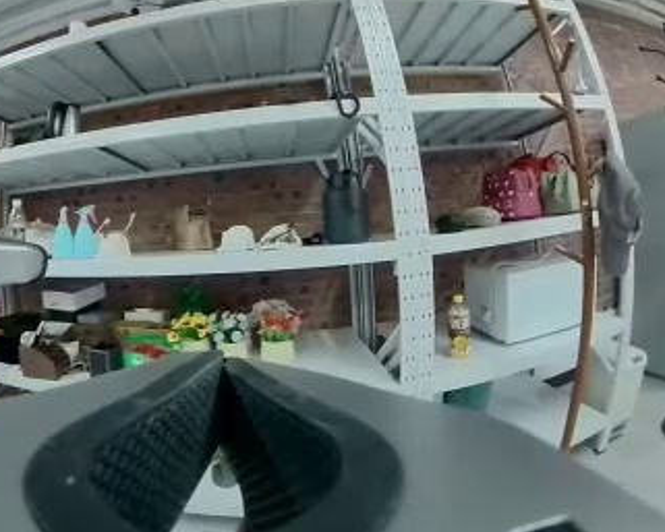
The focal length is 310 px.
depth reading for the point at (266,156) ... 134.3 centimetres
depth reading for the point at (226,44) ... 100.3 centimetres
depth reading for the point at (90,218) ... 86.8 centimetres
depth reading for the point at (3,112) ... 94.2 centimetres
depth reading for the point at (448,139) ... 150.2 centimetres
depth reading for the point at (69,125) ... 82.3 centimetres
